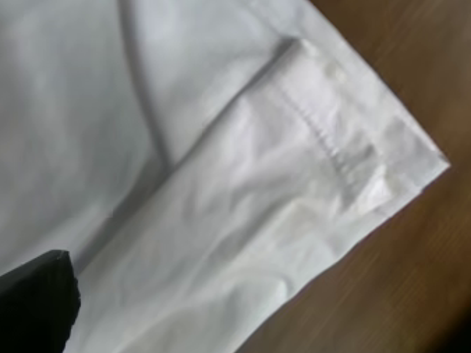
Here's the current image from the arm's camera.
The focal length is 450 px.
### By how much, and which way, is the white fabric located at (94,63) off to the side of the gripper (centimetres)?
9.0 centimetres left

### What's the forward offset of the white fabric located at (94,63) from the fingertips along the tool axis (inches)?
5.0 inches

